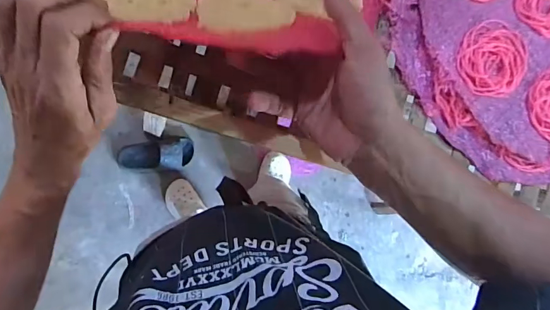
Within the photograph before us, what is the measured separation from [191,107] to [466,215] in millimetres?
245

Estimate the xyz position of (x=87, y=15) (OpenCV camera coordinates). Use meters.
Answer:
(-0.119, -0.088, 0.258)

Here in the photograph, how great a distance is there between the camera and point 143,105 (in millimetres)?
358

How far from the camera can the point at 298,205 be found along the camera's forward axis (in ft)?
2.40

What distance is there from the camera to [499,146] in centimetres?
43.7

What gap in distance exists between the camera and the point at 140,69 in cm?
36.8

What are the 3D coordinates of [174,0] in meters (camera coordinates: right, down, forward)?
(-0.079, -0.120, 0.326)

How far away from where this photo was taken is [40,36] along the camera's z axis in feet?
0.81

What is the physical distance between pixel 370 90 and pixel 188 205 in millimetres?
1072

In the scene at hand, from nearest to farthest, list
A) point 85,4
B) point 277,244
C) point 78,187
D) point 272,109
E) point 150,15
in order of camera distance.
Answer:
point 85,4
point 150,15
point 272,109
point 277,244
point 78,187

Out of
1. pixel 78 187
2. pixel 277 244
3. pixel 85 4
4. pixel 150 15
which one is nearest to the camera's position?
pixel 85 4

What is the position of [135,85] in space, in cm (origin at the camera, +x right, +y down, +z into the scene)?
(-12.4, -6.1, 36.1)

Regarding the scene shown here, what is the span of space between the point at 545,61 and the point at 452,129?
0.390 ft

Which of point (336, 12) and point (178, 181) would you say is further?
point (178, 181)

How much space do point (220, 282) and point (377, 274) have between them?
1173 mm

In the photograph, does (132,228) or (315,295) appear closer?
(315,295)

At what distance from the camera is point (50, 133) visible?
0.28 m

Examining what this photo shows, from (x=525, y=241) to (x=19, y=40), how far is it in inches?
15.86

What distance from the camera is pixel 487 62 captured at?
1.428 ft

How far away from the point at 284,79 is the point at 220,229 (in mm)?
188

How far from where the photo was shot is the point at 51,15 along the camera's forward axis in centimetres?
24.3

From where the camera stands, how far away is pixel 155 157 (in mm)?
1279

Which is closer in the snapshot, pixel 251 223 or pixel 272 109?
pixel 272 109
